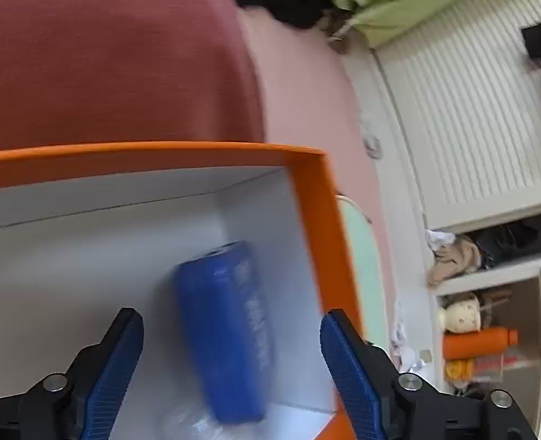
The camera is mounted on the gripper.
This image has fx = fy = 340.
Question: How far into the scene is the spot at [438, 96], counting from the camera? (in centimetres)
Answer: 79.2 cm

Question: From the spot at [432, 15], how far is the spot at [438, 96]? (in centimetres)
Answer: 26.0 cm

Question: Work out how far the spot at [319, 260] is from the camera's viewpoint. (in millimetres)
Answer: 151 mm

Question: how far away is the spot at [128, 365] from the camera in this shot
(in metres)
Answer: 0.089 m

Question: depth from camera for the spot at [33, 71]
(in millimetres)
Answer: 80 mm

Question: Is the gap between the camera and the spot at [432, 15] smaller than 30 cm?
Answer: no

